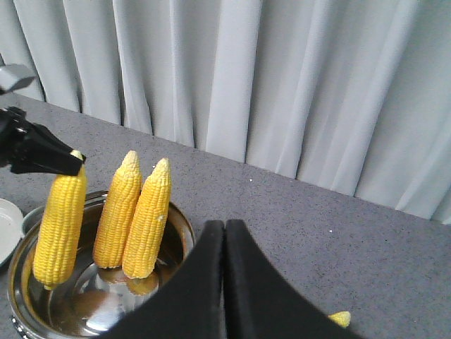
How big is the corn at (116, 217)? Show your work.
Physical size ≈ 17.6 cm
Edge pixels: (104, 267), (134, 151)
Apparent size = √((134 − 104)² + (267 − 151)²) = 120 px
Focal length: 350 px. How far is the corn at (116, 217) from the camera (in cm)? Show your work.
Distance = focal length × physical size / apparent size = 350 × 17.6 / 120 = 51.3 cm
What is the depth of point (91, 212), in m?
0.534
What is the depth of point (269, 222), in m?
0.696
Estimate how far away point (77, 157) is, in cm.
43.8
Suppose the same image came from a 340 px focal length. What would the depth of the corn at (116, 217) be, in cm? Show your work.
Distance = focal length × physical size / apparent size = 340 × 17.6 / 120 = 49.9 cm
